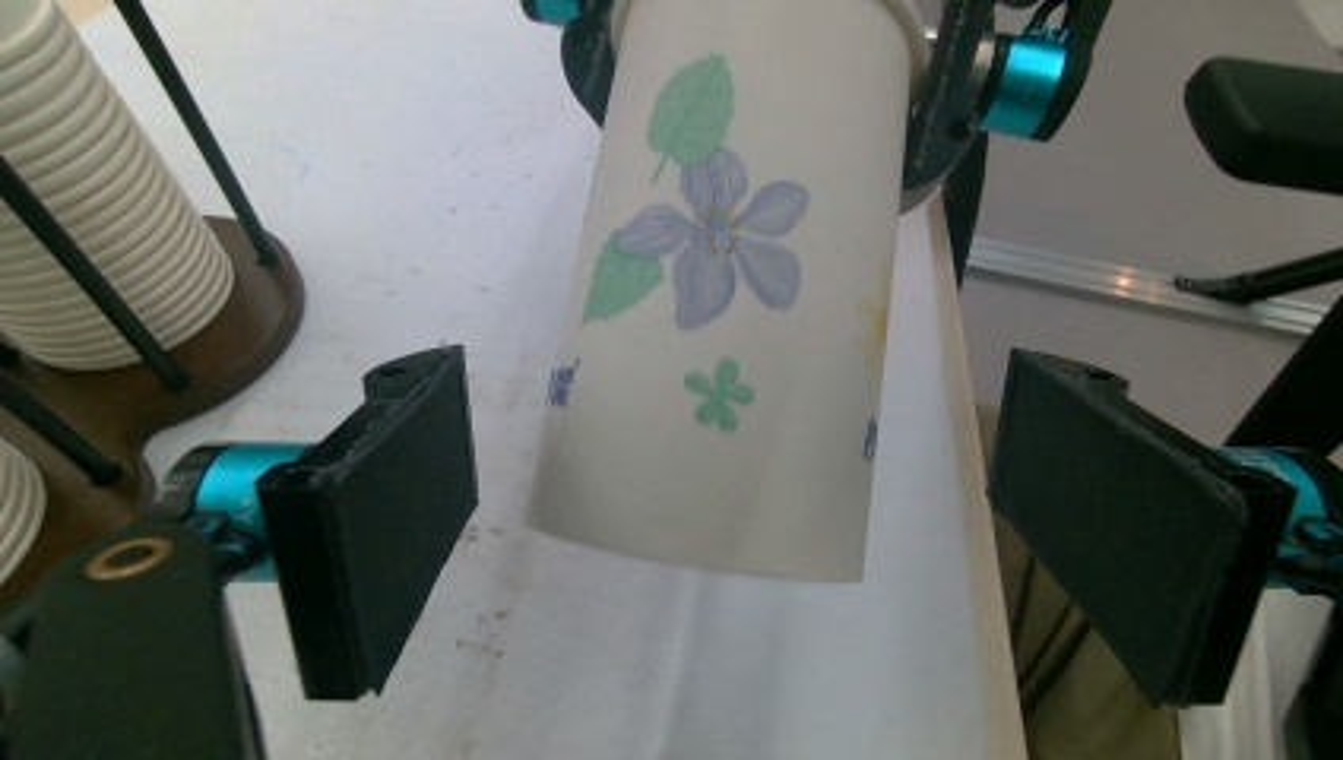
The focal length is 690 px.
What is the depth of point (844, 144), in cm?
10.6
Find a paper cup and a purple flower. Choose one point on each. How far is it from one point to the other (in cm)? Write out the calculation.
Paper cup: pixel (711, 438), depth ≈ 9.7 cm
Purple flower: pixel (720, 245), depth ≈ 10.0 cm
Offset across the image ≈ 2.8 cm
Depth offset = 10.0 - 9.7 = 0.3 cm
Straight-line distance = √(offset across the image² + depth offset²) = √(2.8² + 0.3²) = 2.8 cm
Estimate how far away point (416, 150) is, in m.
0.35
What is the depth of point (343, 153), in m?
0.34
